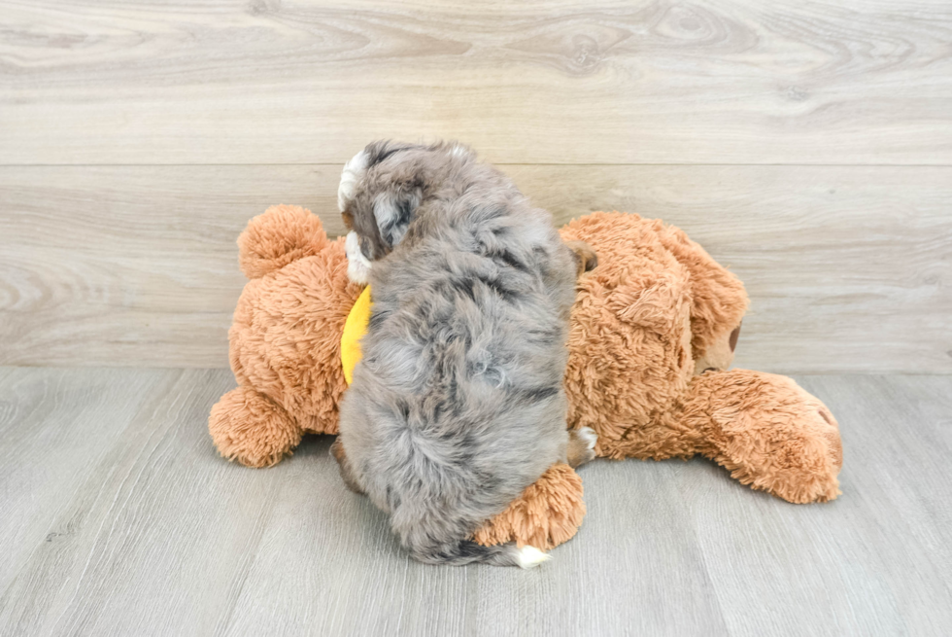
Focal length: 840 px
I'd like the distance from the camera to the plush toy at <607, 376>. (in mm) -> 659 millimeters
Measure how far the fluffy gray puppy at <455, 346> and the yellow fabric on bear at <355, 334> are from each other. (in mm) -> 114 millimeters
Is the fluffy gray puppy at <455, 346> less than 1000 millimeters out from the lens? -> yep
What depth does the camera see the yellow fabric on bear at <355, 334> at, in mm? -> 630 millimeters
